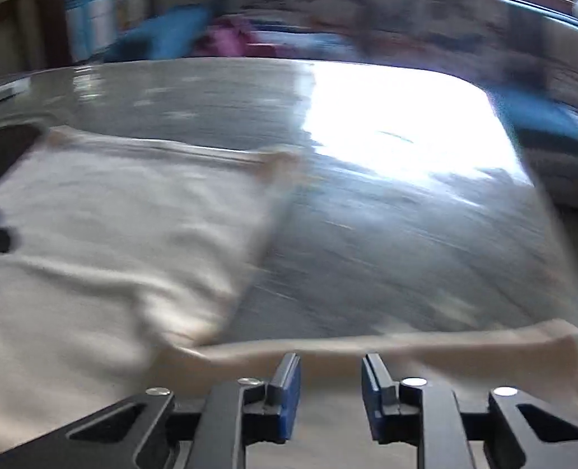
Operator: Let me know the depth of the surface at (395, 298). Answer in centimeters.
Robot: 23.5 cm
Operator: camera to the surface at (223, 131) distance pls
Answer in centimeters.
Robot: 39.7 cm
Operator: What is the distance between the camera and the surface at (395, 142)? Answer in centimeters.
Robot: 38.1 cm
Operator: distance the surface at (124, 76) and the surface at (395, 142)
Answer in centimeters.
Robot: 41.7 cm
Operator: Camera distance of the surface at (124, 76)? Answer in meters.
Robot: 0.555 m
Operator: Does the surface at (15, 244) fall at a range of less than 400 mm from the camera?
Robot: yep
